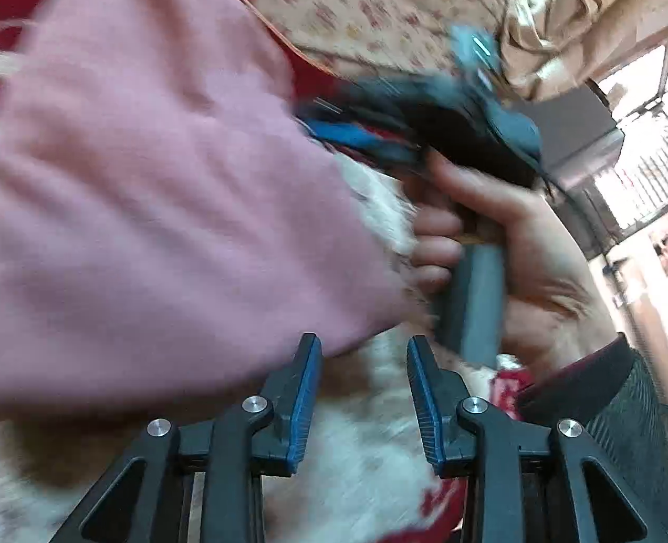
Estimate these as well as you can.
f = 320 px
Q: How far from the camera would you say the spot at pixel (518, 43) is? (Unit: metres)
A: 0.508 metres
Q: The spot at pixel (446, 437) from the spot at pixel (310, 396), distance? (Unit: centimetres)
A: 4.2 centimetres
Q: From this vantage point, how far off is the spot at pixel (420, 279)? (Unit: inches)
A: 7.0 inches
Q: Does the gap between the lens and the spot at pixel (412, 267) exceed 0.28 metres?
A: No
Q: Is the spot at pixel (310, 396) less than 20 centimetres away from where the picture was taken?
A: Yes
